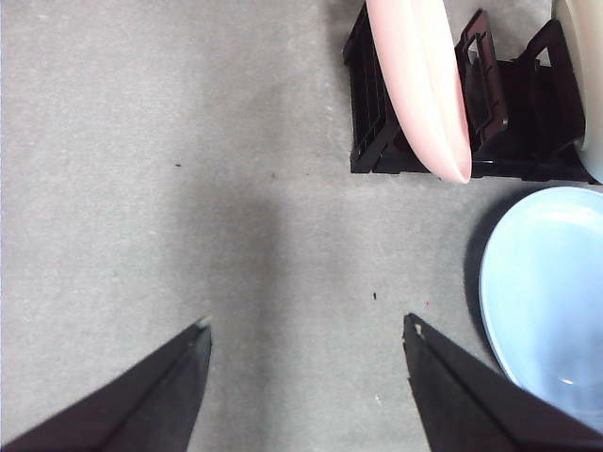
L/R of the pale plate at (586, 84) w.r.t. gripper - Right.
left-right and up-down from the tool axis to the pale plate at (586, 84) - Right 185 mm, up 60 mm.
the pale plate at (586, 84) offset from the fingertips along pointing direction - 197 mm.
